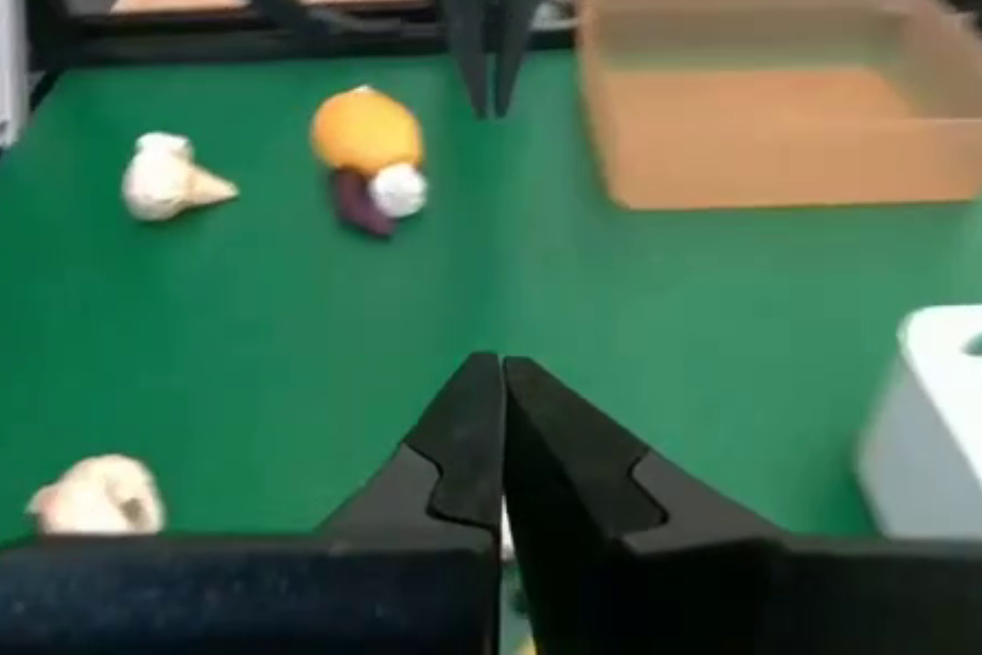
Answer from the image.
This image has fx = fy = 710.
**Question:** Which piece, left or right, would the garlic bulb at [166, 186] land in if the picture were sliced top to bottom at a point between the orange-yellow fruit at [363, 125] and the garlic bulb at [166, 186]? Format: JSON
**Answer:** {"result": "left"}

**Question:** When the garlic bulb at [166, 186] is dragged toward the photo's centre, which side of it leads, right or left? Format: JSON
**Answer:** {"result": "right"}

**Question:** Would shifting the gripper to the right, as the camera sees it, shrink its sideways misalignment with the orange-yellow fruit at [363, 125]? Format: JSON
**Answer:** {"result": "no"}

